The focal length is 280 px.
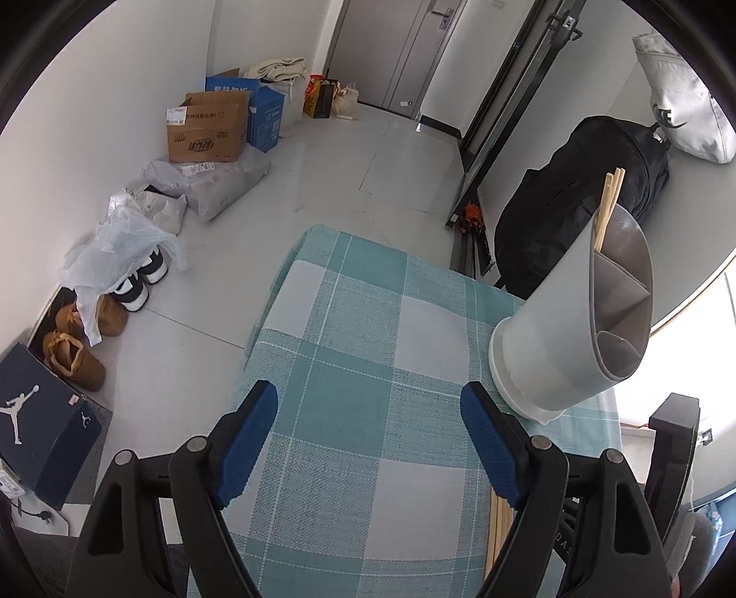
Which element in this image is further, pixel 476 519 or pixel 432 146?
pixel 432 146

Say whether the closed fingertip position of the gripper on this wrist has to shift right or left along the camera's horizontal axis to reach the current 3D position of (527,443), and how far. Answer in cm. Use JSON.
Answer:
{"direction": "right", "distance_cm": 4.9}

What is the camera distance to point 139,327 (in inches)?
21.28

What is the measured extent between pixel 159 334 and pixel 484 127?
2074 mm

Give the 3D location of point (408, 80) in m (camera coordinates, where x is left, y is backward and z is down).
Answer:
(-0.325, -1.650, -1.831)

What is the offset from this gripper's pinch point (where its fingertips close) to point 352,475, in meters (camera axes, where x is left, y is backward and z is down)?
(0.010, -0.032, 0.070)

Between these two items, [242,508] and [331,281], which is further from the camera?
[331,281]

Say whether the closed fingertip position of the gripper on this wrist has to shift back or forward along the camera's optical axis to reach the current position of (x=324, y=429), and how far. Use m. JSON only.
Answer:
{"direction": "forward", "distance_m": 0.045}

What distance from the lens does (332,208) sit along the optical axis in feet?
3.154

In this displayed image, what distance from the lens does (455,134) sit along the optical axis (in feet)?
6.281

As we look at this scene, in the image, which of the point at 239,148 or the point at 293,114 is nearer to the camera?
the point at 239,148

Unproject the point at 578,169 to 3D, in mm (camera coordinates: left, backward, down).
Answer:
(-385, -360, -263)

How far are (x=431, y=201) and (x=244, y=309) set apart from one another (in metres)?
0.926

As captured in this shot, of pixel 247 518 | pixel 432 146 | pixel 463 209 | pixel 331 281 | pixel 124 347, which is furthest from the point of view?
pixel 432 146

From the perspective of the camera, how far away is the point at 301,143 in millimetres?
1187

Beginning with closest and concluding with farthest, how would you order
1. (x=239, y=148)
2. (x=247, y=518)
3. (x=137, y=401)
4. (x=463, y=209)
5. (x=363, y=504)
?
(x=247, y=518) → (x=363, y=504) → (x=137, y=401) → (x=239, y=148) → (x=463, y=209)

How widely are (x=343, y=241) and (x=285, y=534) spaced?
0.832ft

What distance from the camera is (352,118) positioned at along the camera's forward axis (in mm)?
1529

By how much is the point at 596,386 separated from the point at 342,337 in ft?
0.658

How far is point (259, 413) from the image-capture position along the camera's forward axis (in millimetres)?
92

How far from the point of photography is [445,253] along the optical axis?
0.989 m

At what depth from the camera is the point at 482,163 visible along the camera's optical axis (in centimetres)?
84.6

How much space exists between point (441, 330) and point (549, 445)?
0.185 m

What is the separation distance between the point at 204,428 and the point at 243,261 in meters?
0.458

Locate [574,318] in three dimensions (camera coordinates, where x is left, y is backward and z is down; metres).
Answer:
(-0.135, -0.149, 0.003)

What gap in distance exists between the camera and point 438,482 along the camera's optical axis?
0.174 metres

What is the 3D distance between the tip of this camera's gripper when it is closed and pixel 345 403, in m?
0.067
